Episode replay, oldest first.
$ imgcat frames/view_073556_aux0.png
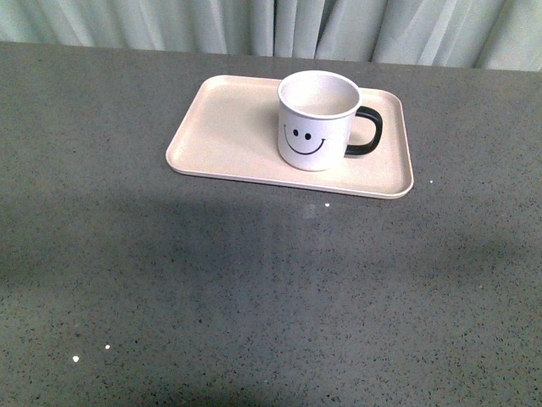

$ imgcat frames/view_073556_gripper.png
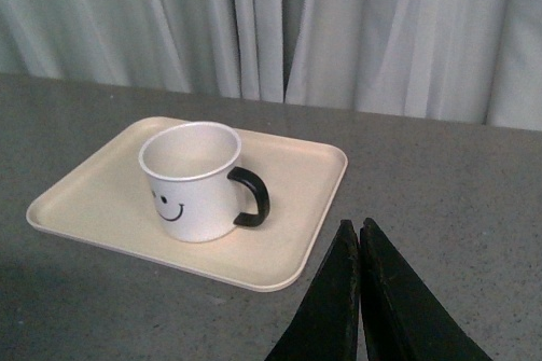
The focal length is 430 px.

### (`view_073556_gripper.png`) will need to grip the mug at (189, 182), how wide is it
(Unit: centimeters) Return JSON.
{"result_cm": 7.9}

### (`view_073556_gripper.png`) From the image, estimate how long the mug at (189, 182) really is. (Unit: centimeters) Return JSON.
{"result_cm": 12.0}

